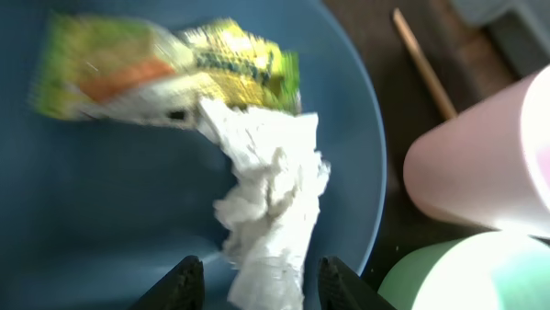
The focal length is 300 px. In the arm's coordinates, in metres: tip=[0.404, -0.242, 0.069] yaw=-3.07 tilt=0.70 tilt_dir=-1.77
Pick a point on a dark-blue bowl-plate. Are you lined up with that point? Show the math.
Dark-blue bowl-plate: at (89, 194)
Spot straight below the gripper: (240, 263)
Offset right in the picture ≈ -0.071 m
Offset up in the picture ≈ 0.030 m
Picture right, in the arm's axes = (cos(yaw), sin(yaw)) = (cos(-3.07), sin(-3.07)) = (-0.997, -0.072)
Picture up, in the arm's axes = (-sin(yaw), cos(yaw)) = (0.072, -0.997)
Move = offset right × picture right + offset up × picture up = -0.071 × (-0.997, -0.072) + 0.030 × (0.072, -0.997) = (0.073, -0.025) m
Goal = tip + move = (0.404, -0.242) + (0.073, -0.025) = (0.477, -0.267) m
Distance to move = √(0.073² + (-0.025)²) = 0.077 m
Lined up (within 0.02 m)? 0.077 ≥ 0.02, so no
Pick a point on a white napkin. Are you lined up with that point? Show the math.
White napkin: at (267, 212)
Spot straight below the gripper: (240, 263)
Offset right in the picture ≈ 0.014 m
Offset up in the picture ≈ 0.021 m
Picture right, in the arm's axes = (cos(yaw), sin(yaw)) = (cos(-3.07), sin(-3.07)) = (-0.997, -0.072)
Picture up, in the arm's axes = (-sin(yaw), cos(yaw)) = (0.072, -0.997)
Move = offset right × picture right + offset up × picture up = 0.014 × (-0.997, -0.072) + 0.021 × (0.072, -0.997) = (-0.012, -0.022) m
Goal = tip + move = (0.404, -0.242) + (-0.012, -0.022) = (0.392, -0.264) m
Distance to move = √((-0.012)² + (-0.022)²) = 0.025 m
Lined up (within 0.02 m)? 0.025 ≥ 0.02, so no
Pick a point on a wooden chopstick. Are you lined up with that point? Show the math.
Wooden chopstick: at (446, 109)
Spot straight below the gripper: (240, 263)
Offset right in the picture ≈ 0.147 m
Offset up in the picture ≈ 0.096 m
Picture right, in the arm's axes = (cos(yaw), sin(yaw)) = (cos(-3.07), sin(-3.07)) = (-0.997, -0.072)
Picture up, in the arm's axes = (-sin(yaw), cos(yaw)) = (0.072, -0.997)
Move = offset right × picture right + offset up × picture up = 0.147 × (-0.997, -0.072) + 0.096 × (0.072, -0.997) = (-0.140, -0.106) m
Goal = tip + move = (0.404, -0.242) + (-0.140, -0.106) = (0.264, -0.348) m
Distance to move = √((-0.140)² + (-0.106)²) = 0.176 m
Lined up (within 0.02 m)? 0.176 ≥ 0.02, so no
